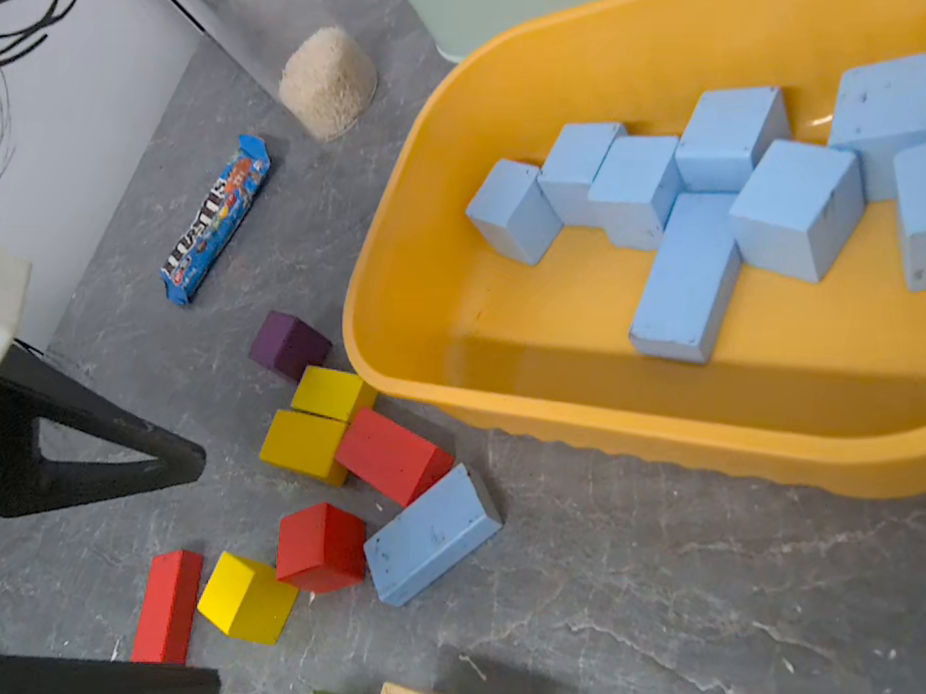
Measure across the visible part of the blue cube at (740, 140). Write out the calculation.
Physical size ≈ 4.0 cm
Edges: (678, 145), (788, 137)
Size in the image = sqrt((788 - 678)^2 + (145 - 137)^2) = 110 px
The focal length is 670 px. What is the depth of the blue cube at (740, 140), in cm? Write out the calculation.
Depth = focal length * physical size / size in the image = 670 * 4.0 / 110 = 24.4 cm
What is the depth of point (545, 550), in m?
0.27
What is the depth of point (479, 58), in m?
0.30
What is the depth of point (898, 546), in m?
0.20
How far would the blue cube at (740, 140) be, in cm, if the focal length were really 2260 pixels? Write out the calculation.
Depth = focal length * physical size / size in the image = 2260 * 4.0 / 110 = 82.2 cm
